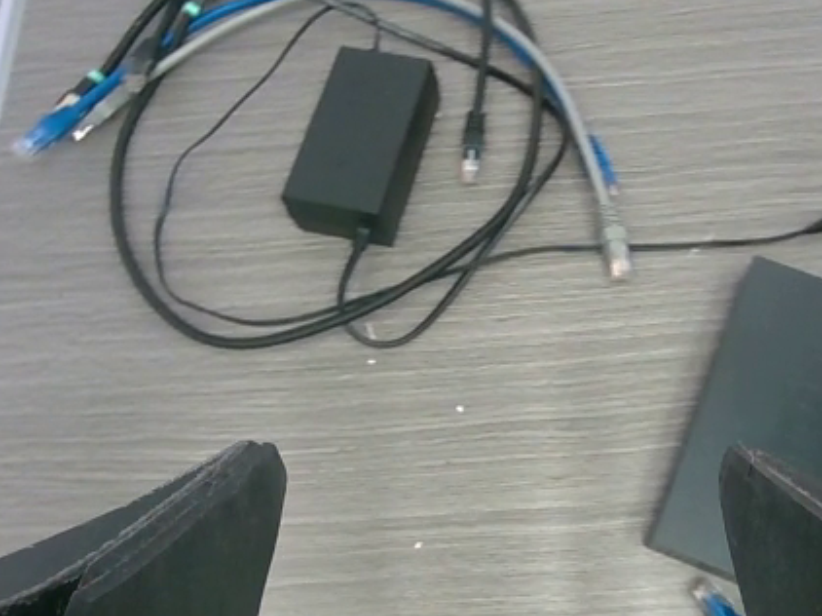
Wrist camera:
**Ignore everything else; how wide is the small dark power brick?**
roughly 0.063 m

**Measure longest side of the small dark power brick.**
Somewhere around 0.108 m.

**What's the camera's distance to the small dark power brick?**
Depth: 0.409 m.

